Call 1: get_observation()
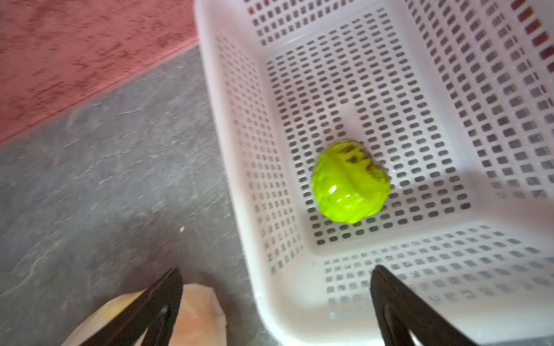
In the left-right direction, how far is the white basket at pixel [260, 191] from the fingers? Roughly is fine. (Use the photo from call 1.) 1 cm left
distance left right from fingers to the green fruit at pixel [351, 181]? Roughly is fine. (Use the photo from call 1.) 7 cm right
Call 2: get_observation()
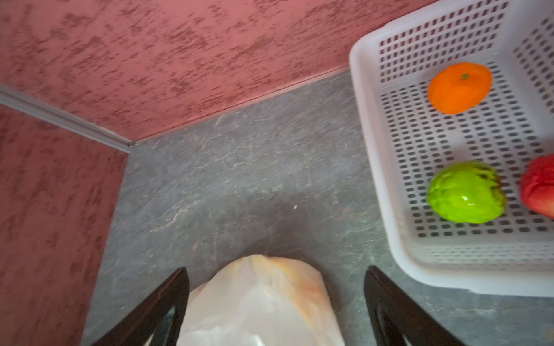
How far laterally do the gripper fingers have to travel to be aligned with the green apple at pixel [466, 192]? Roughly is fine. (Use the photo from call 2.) 23 cm right
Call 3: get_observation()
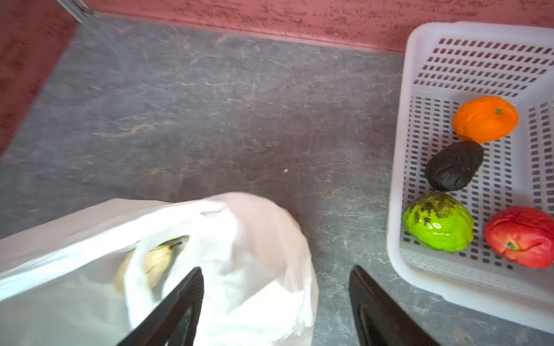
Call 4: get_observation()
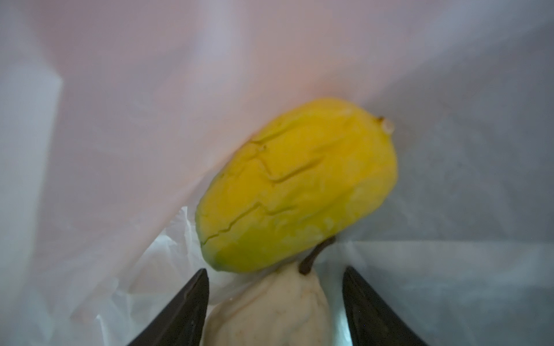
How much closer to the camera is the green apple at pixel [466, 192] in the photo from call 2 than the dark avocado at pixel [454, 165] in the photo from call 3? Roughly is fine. 6 cm
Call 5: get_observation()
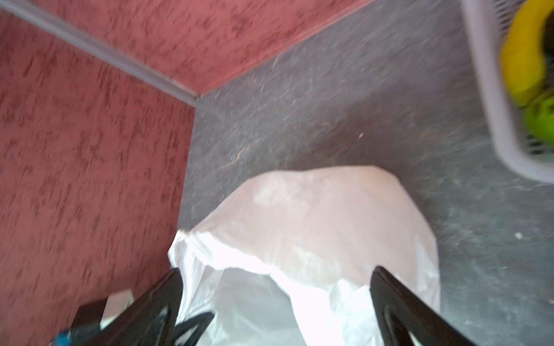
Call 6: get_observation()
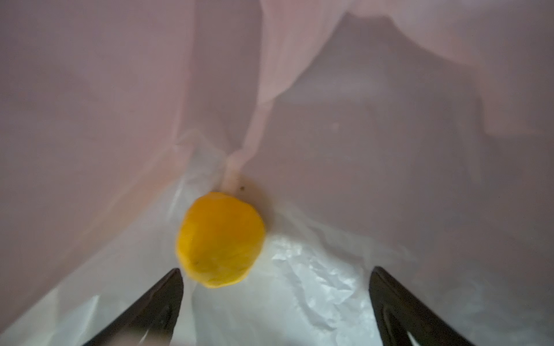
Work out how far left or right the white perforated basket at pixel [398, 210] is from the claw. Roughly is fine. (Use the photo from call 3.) 15 cm right
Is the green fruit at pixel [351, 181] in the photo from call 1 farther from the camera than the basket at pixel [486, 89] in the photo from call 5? no
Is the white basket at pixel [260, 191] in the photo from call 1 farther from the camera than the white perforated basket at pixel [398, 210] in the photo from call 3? no
